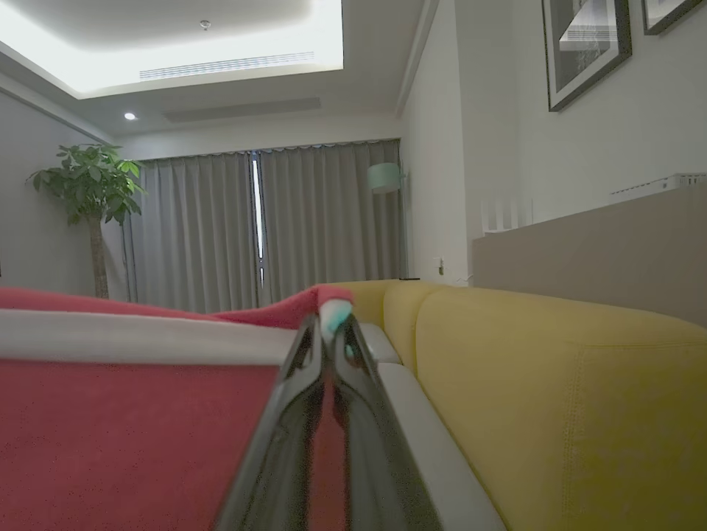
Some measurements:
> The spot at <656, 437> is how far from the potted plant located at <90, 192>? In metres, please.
3.54 metres.
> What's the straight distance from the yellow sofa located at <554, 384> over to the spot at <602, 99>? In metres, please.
1.13 metres.
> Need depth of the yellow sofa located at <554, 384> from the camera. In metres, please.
0.54 metres.
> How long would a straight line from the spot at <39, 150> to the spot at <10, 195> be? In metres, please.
0.50 metres.
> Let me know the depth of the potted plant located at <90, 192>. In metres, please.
2.82 metres.
